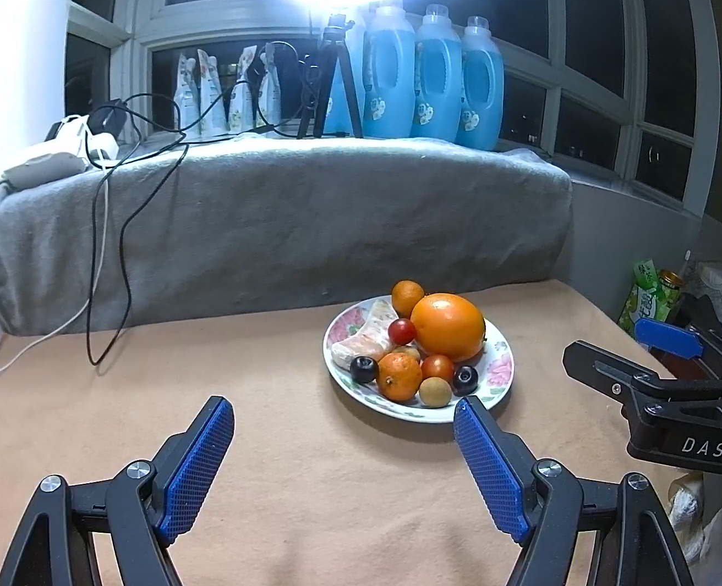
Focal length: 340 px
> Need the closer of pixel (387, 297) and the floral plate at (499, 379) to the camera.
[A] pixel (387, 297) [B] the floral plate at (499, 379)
B
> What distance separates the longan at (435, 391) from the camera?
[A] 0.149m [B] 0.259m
B
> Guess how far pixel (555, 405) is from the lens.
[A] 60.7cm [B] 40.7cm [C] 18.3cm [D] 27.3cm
D
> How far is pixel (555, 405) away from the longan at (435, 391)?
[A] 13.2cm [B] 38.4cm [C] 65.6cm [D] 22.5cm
A
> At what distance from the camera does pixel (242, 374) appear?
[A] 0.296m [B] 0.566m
A
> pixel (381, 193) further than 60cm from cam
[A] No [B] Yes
A
